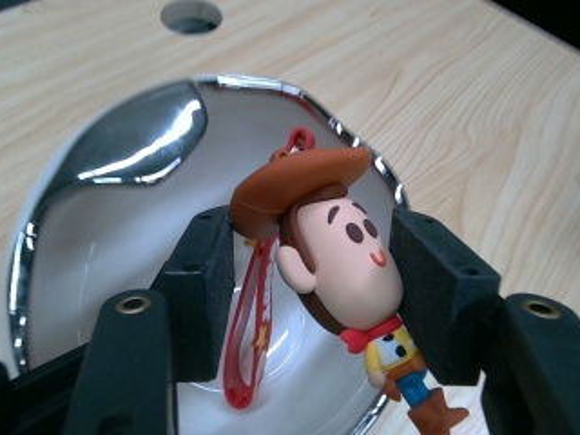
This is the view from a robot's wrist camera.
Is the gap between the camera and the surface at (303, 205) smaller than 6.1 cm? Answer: No
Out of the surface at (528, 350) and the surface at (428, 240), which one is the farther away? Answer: The surface at (428, 240)
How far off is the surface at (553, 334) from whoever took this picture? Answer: 6.4 cm
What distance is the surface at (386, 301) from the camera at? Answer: 9.2 cm
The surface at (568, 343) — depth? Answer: 6.2 cm
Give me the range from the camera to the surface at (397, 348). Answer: 9.2 cm
